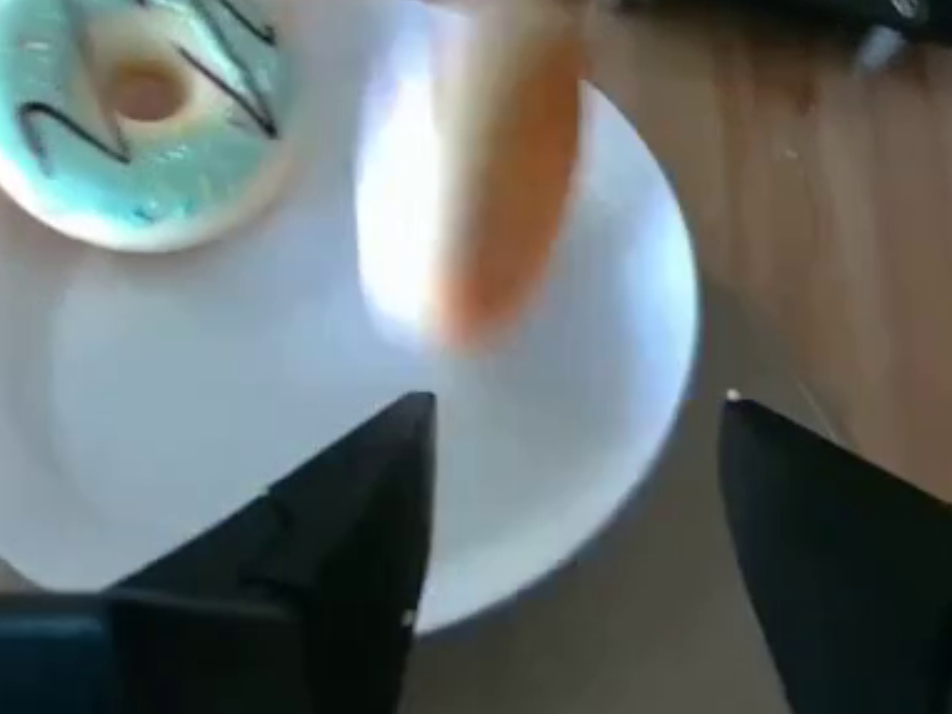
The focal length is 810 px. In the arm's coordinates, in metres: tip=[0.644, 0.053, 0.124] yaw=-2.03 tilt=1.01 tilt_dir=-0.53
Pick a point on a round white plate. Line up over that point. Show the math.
Round white plate: at (126, 385)
Where the gripper would land: (522, 639)
Error right in the image ≈ -0.100 m
Error up in the image ≈ 0.052 m
Image right, in the arm's axes = (cos(yaw), sin(yaw)) = (cos(-2.03), sin(-2.03)) = (-0.443, -0.896)
Image up, in the arm's axes = (-sin(yaw), cos(yaw)) = (0.896, -0.443)
Move = error right · image right + error up · image up = -0.100 · (-0.443, -0.896) + 0.052 · (0.896, -0.443) = (0.091, 0.067) m
Target = tip + move = (0.644, 0.053) + (0.091, 0.067) = (0.735, 0.120) m
Distance to move = √(0.091² + 0.067²) = 0.113 m
Already lined up (within 0.02 m)? 0.113 ≥ 0.02, so no
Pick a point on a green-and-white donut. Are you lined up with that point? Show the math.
Green-and-white donut: at (121, 78)
Where the gripper would land: (522, 639)
Error right in the image ≈ -0.114 m
Error up in the image ≈ 0.128 m
Image right, in the arm's axes = (cos(yaw), sin(yaw)) = (cos(-2.03), sin(-2.03)) = (-0.443, -0.896)
Image up, in the arm's axes = (-sin(yaw), cos(yaw)) = (0.896, -0.443)
Move = error right · image right + error up · image up = -0.114 · (-0.443, -0.896) + 0.128 · (0.896, -0.443) = (0.165, 0.045) m
Target = tip + move = (0.644, 0.053) + (0.165, 0.045) = (0.809, 0.098) m
Distance to move = √(0.165² + 0.045²) = 0.171 m
Lined up (within 0.02 m)? 0.171 ≥ 0.02, so no
